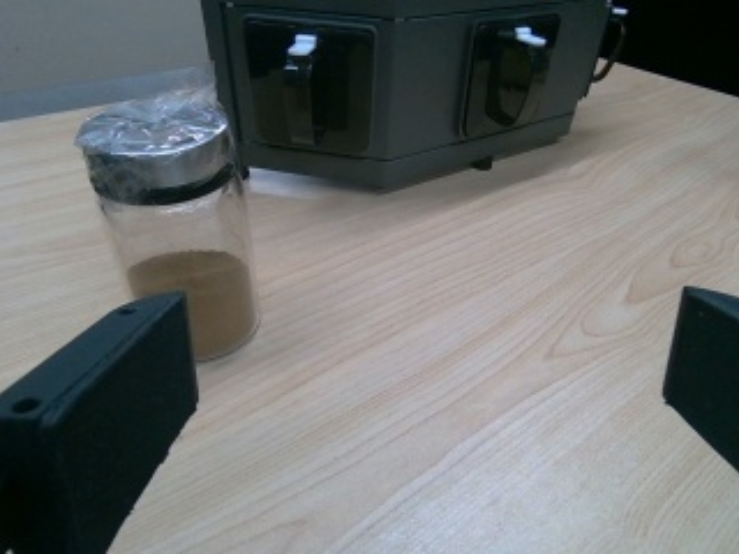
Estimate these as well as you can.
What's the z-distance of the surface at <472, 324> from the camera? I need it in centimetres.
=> 30.3 cm.
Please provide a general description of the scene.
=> A clear jar containing some brown powder, with plastic film over its top, stands on a table with a wood-grain surface. Behind it is a dark, angular unit with glossy black panels and handles. The two fingers of a gripper are visible at the left and right edges, with nothing held between them.
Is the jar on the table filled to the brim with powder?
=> No, it is only partly filled.
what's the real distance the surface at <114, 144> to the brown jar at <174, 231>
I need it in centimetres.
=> 4.5 cm.
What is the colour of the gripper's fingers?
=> Black.
